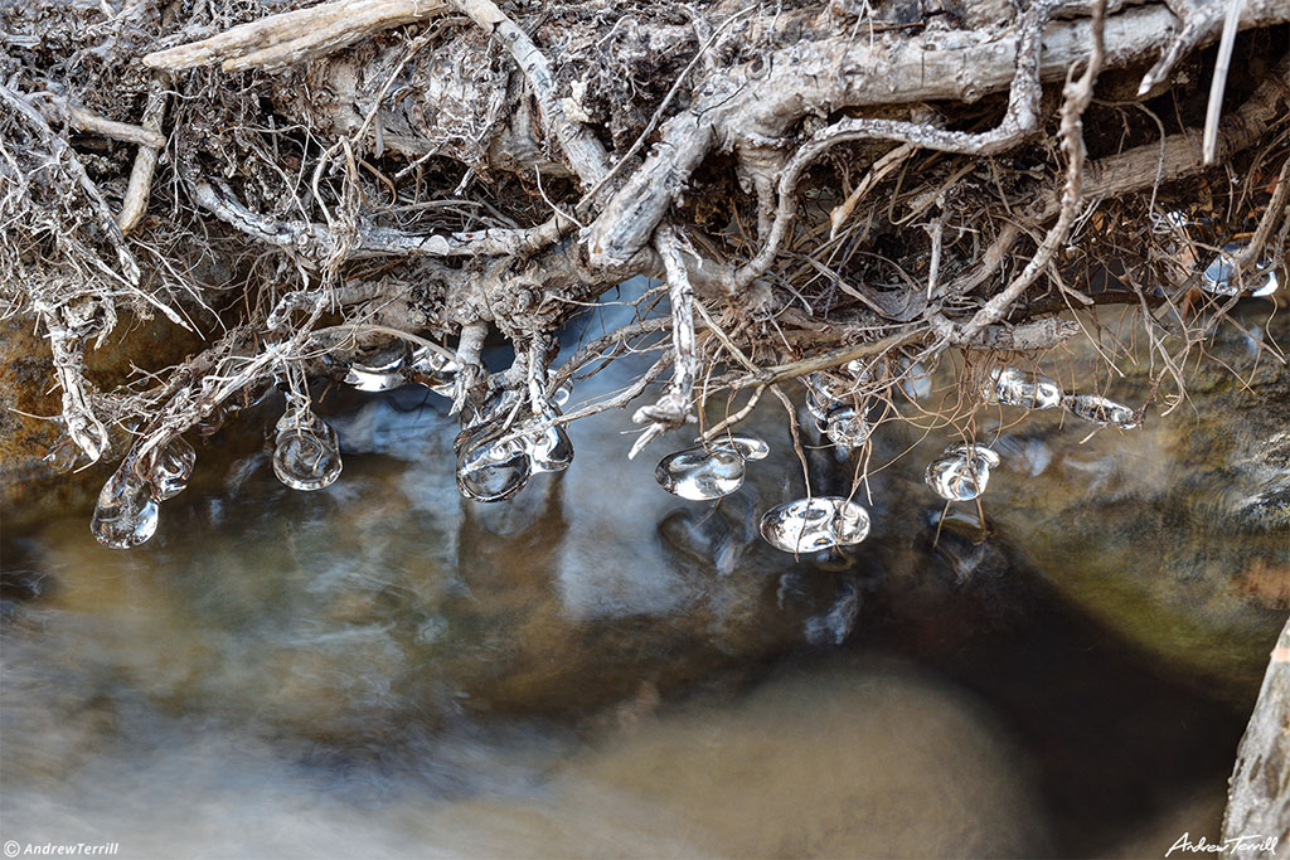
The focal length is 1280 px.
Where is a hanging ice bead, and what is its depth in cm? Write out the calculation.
Pixel: (815, 525)
Opposite edges: (761, 529), (868, 520)
Size in the image = sqrt((868 - 761)^2 + (529 - 520)^2) = 107 px
Physical size: about 5.0 cm
Depth = focal length * physical size / size in the image = 1280 * 5.0 / 107 = 59.8 cm
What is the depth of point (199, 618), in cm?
61.4
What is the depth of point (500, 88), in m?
0.534
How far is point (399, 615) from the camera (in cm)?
62.9
